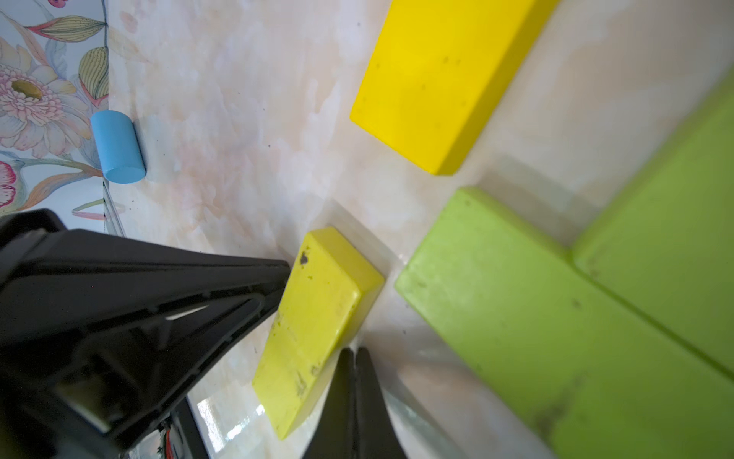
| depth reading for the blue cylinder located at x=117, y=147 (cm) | 22.9 |
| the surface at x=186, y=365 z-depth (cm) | 9.4 |
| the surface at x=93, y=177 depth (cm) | 40.4 |
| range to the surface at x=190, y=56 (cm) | 16.0 |
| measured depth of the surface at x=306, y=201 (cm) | 10.7 |
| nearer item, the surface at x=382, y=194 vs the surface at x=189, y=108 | surface at x=382, y=194 |
